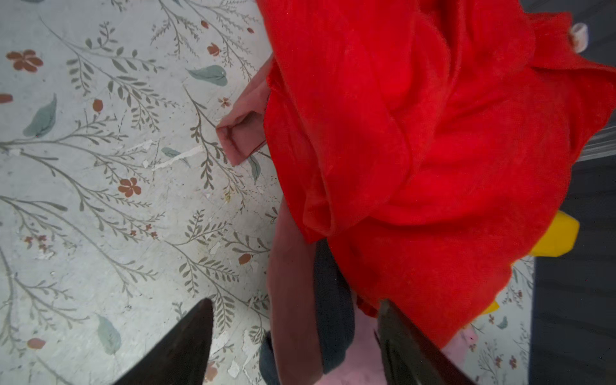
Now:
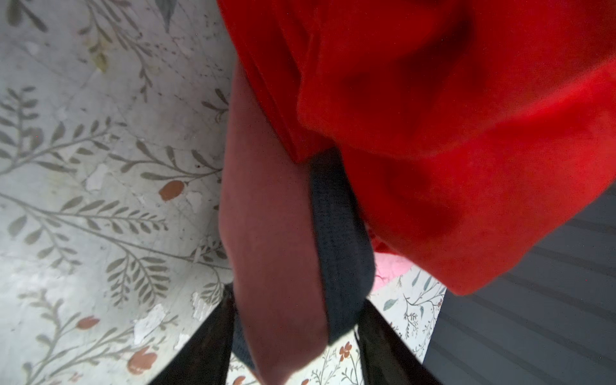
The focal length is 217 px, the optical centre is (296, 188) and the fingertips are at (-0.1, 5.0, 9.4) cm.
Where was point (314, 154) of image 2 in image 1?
[316, 240]
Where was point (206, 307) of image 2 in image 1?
[251, 344]
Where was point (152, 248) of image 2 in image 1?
[229, 291]
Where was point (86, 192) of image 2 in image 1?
[209, 255]
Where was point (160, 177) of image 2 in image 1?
[240, 251]
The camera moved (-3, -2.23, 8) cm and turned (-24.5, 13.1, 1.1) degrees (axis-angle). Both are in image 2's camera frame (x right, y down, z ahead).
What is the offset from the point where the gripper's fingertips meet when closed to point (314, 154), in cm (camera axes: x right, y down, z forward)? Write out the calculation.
In image 1: (316, 240)
Lens distortion: small
With the camera's turn undone = (316, 240) rotated by (24.5, -13.1, -1.1) degrees = (265, 145)
Disparity in x = 265 - 314 = -49 px
Pixels from centre = 265 - 296 = -31 px
Depth = (focal length * move right - pixels from centre * move ahead) / disparity = (217 * (-3) - (-31) * 8) / (-49) = (-651 - (-248)) / (-49) = -403 / (-49) = 8.2 cm
Right of the camera = (x - centre x) * depth / focal length = (314 - 296) * 8.2 / 217 = 0.7 cm
Down from the camera = (y - centre y) * depth / focal length = (154 - 188) * 8.2 / 217 = -1.3 cm
Offset = (right, down, depth) - fingertips = (0.7, -1.3, 8.2) - (-0.1, 5.0, 9.4) = (0.8, -6.3, -1.2) cm
Between the fingers? no
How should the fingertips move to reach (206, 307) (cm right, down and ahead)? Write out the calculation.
In image 1: (251, 344)
Lens distortion: small
With the camera's turn undone = (251, 344) rotated by (24.5, -13.1, -1.1) degrees = (211, 237)
Disparity in y = 237 - 307 = -70 px
Pixels from centre = 237 - 188 = 49 px
Depth = (focal length * move down - pixels from centre * move ahead) / disparity = (217 * (-2.23) - 49 * 8) / (-70) = (-483.91 - 392) / (-70) = -875.91 / (-70) = 12.5 cm
Right of the camera ≈ -5.2 cm
Down from the camera ≈ 6.4 cm
Offset = (right, down, depth) - fingertips = (-5.2, 6.4, 12.5) - (-0.1, 5.0, 9.4) = (-5.1, 1.4, 3.1) cm
Between the fingers? no
